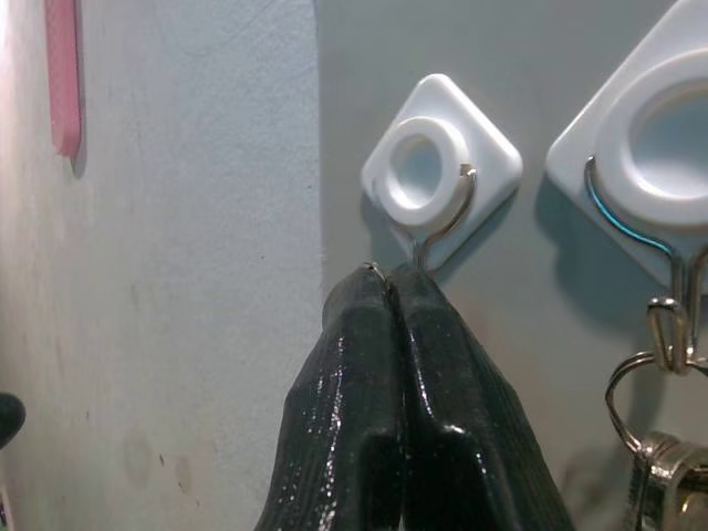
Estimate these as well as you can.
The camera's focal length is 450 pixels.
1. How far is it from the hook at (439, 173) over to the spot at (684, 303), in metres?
I get 0.059 m.
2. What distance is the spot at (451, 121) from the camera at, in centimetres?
11.3 cm or so.
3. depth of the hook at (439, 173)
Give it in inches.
The camera is 4.5 in from the hook at (439, 173).
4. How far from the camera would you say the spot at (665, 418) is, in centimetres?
Maybe 8.2 cm.
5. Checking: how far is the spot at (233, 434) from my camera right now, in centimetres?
Depth: 23.1 cm.
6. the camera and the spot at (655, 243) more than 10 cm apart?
No
